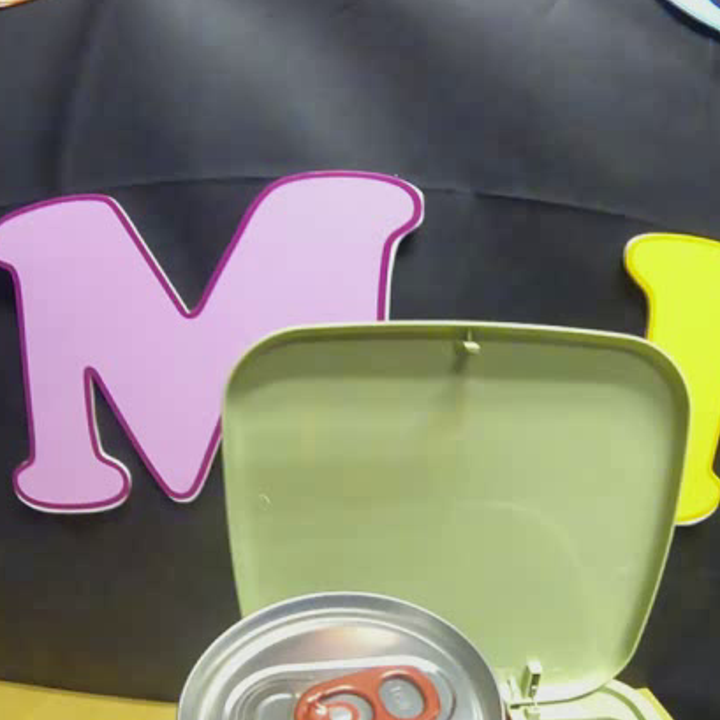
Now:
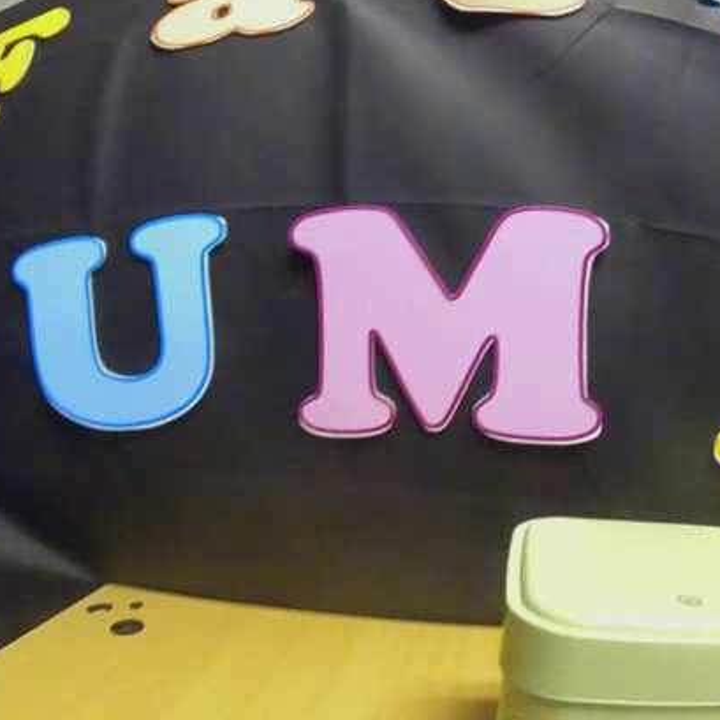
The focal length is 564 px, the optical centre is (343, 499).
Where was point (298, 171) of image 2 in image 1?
[12, 161]
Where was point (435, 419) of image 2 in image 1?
[182, 486]
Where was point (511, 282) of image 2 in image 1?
[275, 284]
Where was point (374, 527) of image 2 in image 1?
[130, 614]
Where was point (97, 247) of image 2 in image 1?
out of view
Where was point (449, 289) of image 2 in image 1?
[188, 301]
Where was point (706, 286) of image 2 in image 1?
[571, 283]
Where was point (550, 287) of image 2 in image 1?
[333, 289]
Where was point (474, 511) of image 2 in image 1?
hidden
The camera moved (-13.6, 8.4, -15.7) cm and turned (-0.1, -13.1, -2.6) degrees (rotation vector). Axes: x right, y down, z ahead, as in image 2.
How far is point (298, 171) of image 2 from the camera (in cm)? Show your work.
In image 1: (12, 161)
Lens distortion: too large to triangulate
Depth by eye ≈ 54.0 cm
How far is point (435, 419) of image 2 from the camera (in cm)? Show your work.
In image 1: (182, 486)
Lens distortion: too large to triangulate
Depth by eye ≈ 63.4 cm
